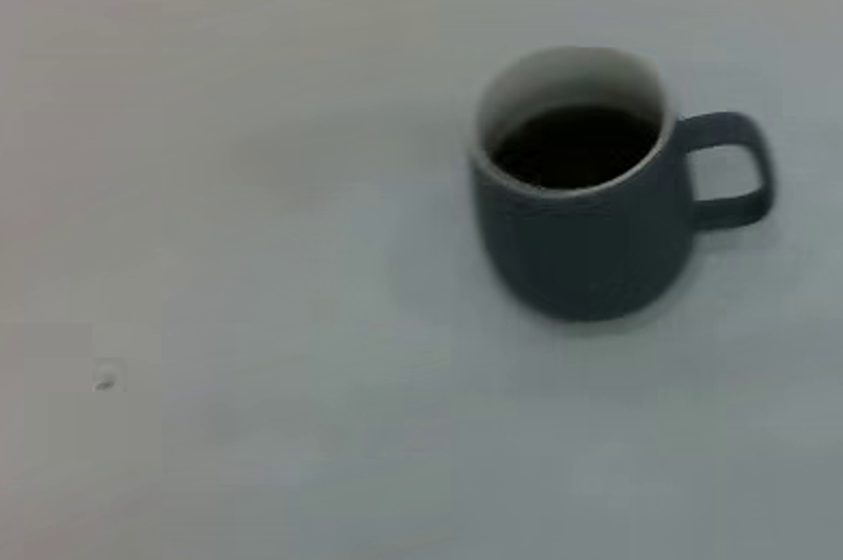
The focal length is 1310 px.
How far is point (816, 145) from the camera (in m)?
0.606
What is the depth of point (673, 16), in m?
0.654
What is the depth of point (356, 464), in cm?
54.1
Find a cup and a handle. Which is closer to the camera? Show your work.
Cup: at (591, 216), depth ~ 50.1 cm
Handle: at (708, 130), depth ~ 58.7 cm
Compare the depths: 50.1 < 58.7
Closer to the camera: cup
